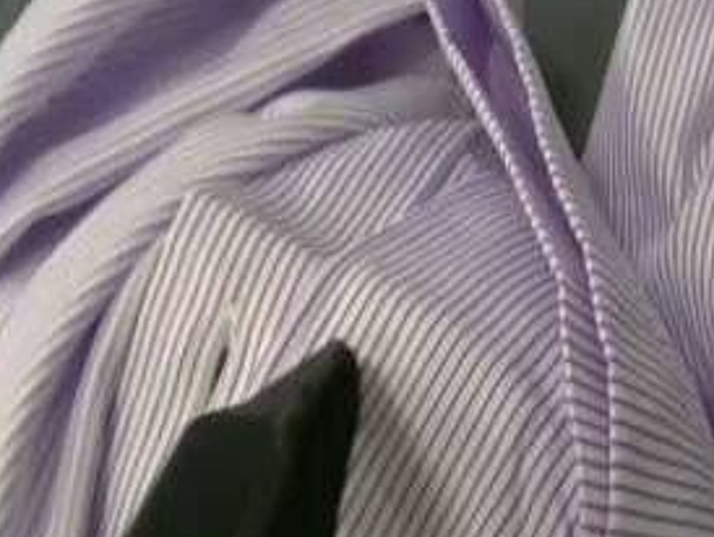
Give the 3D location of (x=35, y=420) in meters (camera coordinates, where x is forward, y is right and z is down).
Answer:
(0.156, -0.055, 0.020)

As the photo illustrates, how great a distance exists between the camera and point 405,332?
0.142 m

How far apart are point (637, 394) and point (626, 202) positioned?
6.0 cm

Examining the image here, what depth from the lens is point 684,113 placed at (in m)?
0.178

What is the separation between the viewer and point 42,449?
0.157m

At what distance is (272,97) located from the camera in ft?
0.642

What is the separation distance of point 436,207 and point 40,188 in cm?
8.1

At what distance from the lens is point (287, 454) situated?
10.9cm

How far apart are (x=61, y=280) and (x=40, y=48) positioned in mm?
47

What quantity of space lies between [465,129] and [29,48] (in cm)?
9.1

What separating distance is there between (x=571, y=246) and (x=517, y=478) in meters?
0.033

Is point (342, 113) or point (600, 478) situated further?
point (342, 113)

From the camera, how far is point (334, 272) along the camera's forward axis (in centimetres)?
15.1

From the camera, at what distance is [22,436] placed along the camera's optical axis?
0.509ft

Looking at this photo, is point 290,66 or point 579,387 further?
point 290,66

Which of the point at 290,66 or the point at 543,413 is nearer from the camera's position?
the point at 543,413

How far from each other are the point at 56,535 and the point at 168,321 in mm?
34

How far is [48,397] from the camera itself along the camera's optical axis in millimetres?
157

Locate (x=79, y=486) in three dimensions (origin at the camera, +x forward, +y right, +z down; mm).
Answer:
(154, -47, 29)

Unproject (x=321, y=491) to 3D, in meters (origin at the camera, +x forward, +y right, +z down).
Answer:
(0.120, -0.005, 0.024)

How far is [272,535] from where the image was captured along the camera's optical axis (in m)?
0.100
